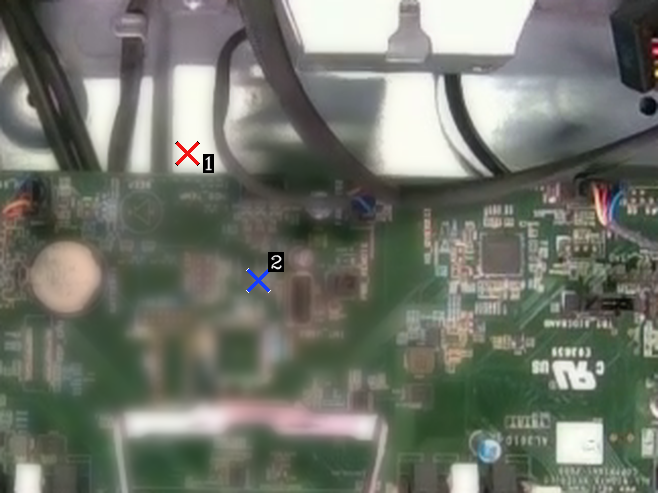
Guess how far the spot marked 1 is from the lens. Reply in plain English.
About 24.1cm from the camera.
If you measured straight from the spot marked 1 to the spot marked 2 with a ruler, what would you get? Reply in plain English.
Estimated: 4.7cm.
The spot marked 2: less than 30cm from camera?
yes
